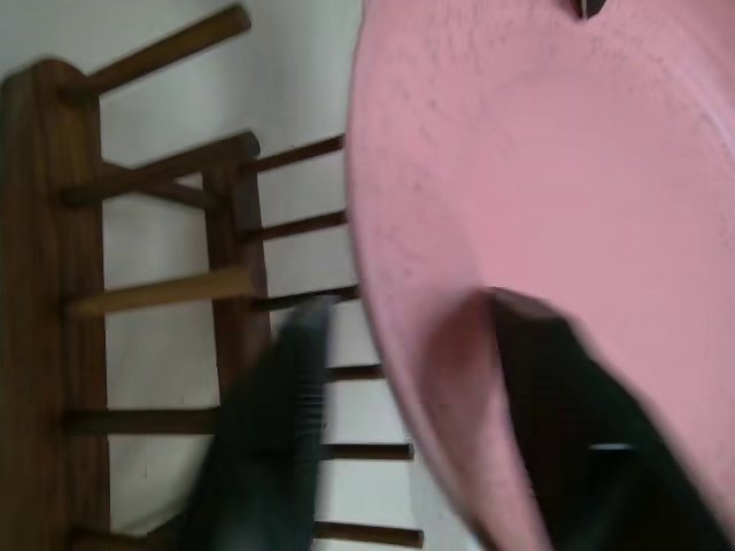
* **the point at (694,276) camera distance:** 14.6 centimeters
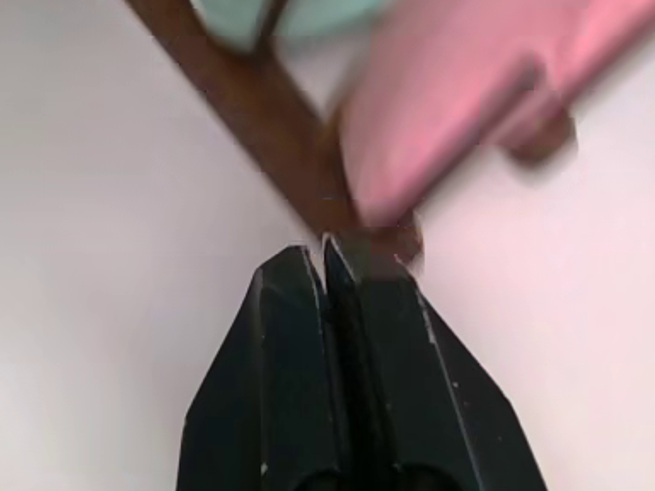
* **the point at (295,394) camera distance:** 6.5 centimeters
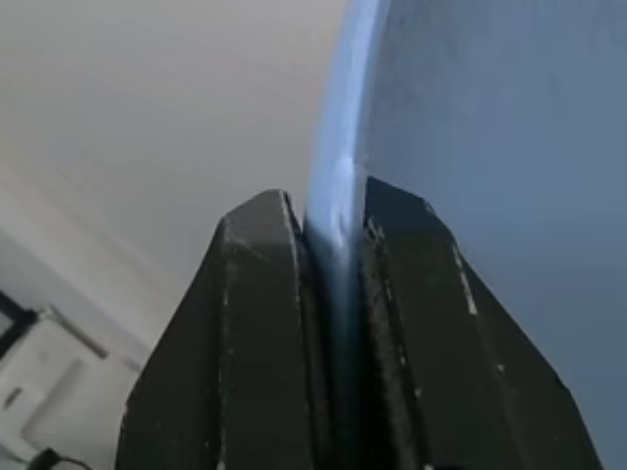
* **the point at (576,198) camera distance:** 14.6 centimeters
